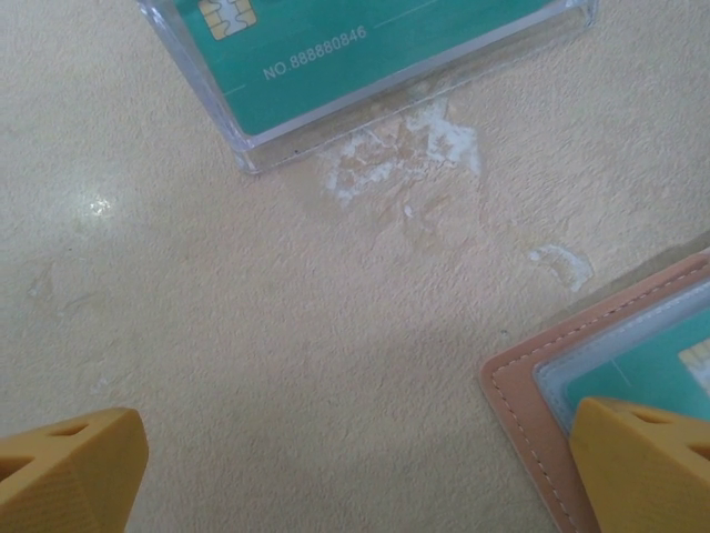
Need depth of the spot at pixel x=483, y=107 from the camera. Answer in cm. 11.8 centimeters
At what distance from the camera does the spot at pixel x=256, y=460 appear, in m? 0.108 meters
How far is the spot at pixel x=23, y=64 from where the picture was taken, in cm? 14.4 centimeters
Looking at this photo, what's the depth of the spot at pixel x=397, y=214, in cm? 11.5 centimeters
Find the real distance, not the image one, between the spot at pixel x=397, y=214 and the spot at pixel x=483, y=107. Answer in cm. 3.8 centimeters
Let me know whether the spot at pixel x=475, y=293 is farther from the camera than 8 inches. No
